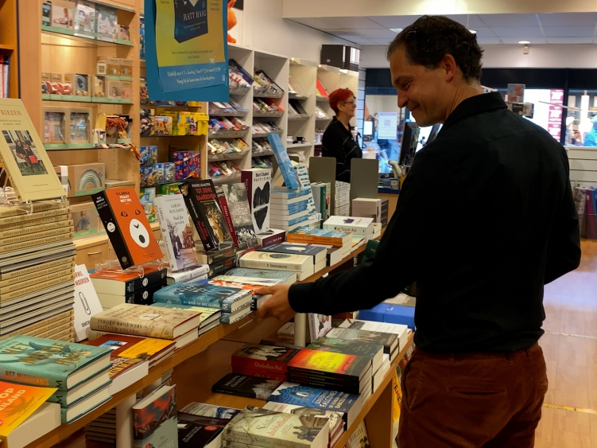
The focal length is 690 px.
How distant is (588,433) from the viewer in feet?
13.0

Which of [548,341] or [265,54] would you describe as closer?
[548,341]

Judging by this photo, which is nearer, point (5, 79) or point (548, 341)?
point (5, 79)

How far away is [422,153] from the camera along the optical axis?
1619mm

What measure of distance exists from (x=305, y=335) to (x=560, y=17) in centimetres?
740

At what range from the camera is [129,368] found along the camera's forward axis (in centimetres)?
156

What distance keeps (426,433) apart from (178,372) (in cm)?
119

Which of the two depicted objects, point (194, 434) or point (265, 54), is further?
point (265, 54)

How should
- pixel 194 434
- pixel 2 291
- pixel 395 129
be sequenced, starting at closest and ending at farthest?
pixel 2 291
pixel 194 434
pixel 395 129

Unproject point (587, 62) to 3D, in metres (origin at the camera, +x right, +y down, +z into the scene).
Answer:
(5.17, -2.89, 12.40)

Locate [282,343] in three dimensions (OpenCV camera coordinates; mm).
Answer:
(-65, 489, 2842)

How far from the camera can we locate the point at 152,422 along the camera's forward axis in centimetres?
175

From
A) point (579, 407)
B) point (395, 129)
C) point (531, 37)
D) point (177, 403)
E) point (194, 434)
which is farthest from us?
point (395, 129)

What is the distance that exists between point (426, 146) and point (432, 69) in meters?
0.20

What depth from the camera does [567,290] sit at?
7482mm

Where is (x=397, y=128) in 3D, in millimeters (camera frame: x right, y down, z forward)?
(2061, -1995, 14501)

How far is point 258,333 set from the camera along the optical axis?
313 cm

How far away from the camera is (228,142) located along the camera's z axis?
7.32 m

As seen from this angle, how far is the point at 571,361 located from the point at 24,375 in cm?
468

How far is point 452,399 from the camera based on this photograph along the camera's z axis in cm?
169

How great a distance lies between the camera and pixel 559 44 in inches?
487

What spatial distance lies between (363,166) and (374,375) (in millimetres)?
2026

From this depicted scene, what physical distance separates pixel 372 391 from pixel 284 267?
56cm
